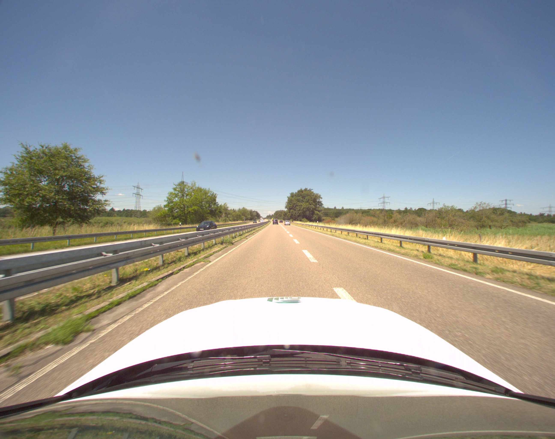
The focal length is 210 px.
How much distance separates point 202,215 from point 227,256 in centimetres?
5805

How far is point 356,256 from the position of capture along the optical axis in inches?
339

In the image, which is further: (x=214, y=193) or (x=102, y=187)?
(x=214, y=193)

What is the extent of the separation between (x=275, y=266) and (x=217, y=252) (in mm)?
4512

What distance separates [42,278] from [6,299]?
1.80 ft

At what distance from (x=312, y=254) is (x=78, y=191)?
26.3 m

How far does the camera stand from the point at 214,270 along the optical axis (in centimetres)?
642

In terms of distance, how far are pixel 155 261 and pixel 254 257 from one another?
3.68 meters

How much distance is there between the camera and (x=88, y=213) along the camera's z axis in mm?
22176

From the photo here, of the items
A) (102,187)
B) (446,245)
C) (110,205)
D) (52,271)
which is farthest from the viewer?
(102,187)

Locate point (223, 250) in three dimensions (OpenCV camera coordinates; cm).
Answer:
(-308, 167, 1101)

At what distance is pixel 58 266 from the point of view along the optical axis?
4.05 metres

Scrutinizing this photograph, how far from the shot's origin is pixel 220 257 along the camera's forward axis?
8.76 m

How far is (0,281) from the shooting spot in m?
3.18

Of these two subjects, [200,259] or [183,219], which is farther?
[183,219]

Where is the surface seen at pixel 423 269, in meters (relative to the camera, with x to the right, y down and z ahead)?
(4.23, 1.50, 6.17)

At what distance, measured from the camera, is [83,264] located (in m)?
3.90

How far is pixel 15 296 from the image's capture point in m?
2.92

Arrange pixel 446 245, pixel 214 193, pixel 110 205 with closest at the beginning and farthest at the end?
pixel 446 245, pixel 110 205, pixel 214 193

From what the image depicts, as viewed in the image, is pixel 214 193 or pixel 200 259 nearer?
pixel 200 259

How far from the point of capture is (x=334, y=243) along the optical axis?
43.9 feet

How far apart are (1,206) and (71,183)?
19.0 ft

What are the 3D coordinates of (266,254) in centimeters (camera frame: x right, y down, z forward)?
(-68, 160, 918)
